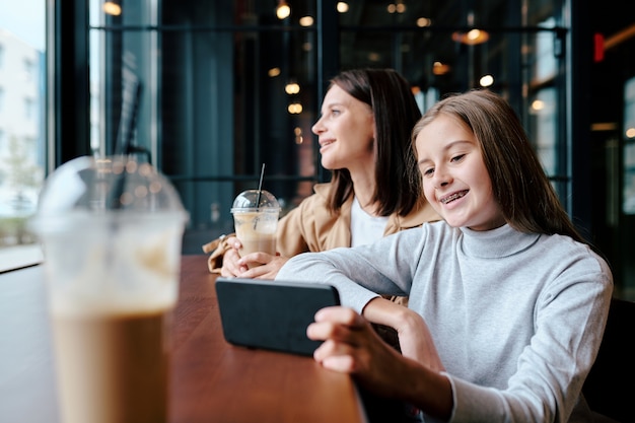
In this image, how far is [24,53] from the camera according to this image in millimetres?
2162

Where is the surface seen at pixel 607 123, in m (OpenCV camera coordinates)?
(2.33, -0.71, 4.41)

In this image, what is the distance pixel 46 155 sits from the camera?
8.63 ft

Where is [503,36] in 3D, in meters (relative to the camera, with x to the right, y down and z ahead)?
(1.56, -1.47, 4.59)

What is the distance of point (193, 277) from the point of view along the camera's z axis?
164cm

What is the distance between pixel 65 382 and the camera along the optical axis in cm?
43

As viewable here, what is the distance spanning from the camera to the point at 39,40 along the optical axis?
7.98 ft

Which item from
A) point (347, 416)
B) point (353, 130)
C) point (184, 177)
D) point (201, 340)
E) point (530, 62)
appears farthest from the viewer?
point (530, 62)

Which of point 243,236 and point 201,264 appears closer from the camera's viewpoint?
point 243,236

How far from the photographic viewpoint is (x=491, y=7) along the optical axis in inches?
181

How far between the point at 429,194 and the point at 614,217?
151 inches

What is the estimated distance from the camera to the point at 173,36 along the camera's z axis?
4645 mm

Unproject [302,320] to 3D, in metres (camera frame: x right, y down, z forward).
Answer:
(-0.02, 0.15, 0.73)

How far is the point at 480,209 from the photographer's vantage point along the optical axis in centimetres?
116

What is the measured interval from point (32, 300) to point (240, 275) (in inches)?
19.5

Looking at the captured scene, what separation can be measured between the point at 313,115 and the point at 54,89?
7.28ft

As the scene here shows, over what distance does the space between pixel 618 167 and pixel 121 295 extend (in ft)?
15.6

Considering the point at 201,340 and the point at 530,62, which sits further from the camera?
the point at 530,62

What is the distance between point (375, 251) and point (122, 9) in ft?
11.7

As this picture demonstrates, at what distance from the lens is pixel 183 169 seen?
4781mm

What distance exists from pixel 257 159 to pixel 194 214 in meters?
0.70

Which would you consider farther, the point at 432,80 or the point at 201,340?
the point at 432,80

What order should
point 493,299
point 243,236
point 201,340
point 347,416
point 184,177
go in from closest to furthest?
1. point 347,416
2. point 201,340
3. point 493,299
4. point 243,236
5. point 184,177
